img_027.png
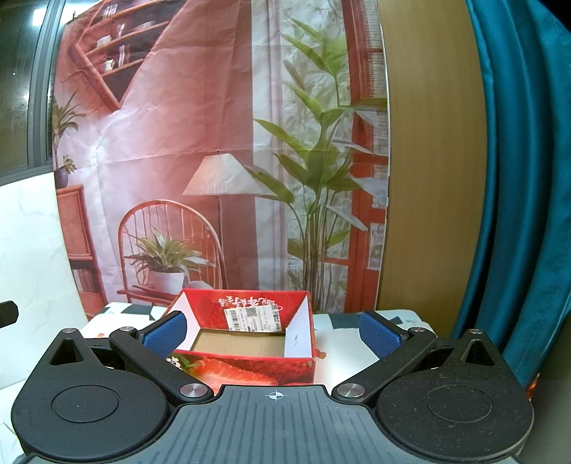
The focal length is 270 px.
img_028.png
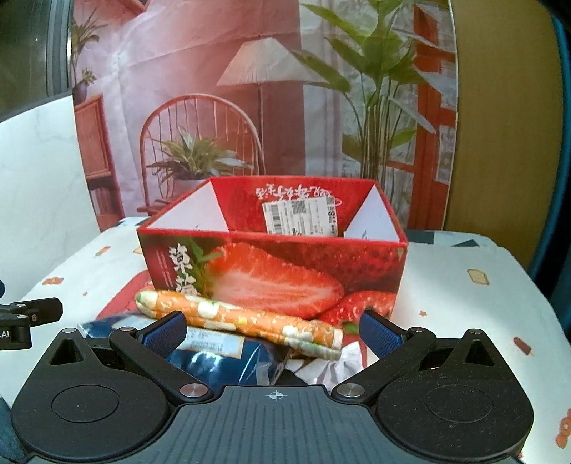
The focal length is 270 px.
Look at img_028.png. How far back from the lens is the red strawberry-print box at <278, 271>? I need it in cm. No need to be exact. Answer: ~27cm
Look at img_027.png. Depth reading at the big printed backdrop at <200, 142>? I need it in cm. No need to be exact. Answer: ~72cm
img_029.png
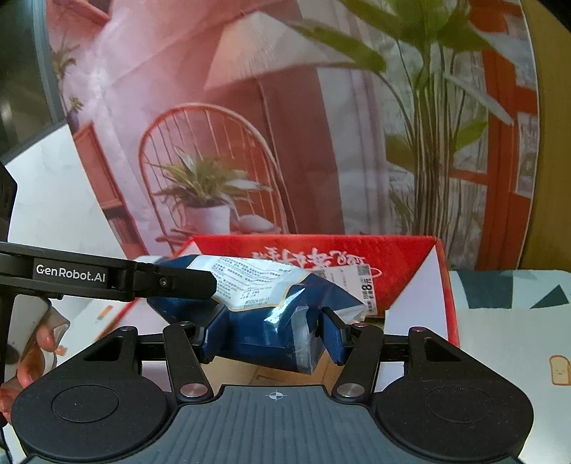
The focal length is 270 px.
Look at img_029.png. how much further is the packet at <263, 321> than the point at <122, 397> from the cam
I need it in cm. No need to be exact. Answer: ~8cm
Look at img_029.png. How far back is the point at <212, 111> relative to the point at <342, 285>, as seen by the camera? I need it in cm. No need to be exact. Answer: ~18cm
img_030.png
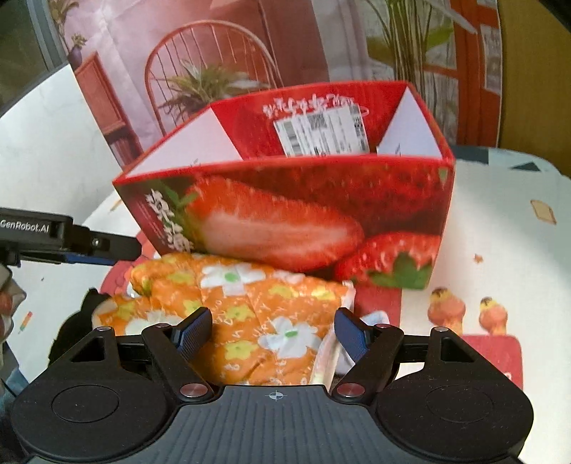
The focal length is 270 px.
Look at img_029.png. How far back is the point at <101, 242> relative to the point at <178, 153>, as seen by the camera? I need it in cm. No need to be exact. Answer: ~45cm
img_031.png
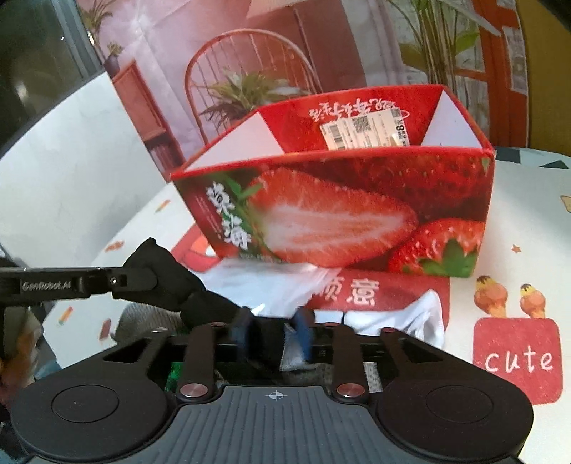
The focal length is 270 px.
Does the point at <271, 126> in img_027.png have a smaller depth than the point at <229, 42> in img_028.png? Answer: nope
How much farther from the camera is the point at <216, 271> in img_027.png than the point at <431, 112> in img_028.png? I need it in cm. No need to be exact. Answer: 36cm
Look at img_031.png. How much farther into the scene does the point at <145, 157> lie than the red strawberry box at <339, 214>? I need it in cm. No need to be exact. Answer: ~87cm
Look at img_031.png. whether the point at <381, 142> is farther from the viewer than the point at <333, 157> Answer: yep
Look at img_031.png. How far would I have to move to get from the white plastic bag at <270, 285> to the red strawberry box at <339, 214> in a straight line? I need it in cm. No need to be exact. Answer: ~11cm
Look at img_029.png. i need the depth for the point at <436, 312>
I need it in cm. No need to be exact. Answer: ~17cm
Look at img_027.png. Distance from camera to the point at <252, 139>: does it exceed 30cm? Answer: yep
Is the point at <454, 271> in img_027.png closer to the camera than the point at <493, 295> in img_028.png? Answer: nope
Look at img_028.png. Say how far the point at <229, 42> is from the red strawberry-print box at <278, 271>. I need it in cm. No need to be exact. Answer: ~61cm
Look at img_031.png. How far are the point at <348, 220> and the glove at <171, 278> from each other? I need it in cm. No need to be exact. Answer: ~15cm
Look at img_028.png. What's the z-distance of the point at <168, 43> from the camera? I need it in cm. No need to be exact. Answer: ~54cm
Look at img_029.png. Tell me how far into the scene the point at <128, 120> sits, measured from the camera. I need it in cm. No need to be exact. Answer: ~56cm
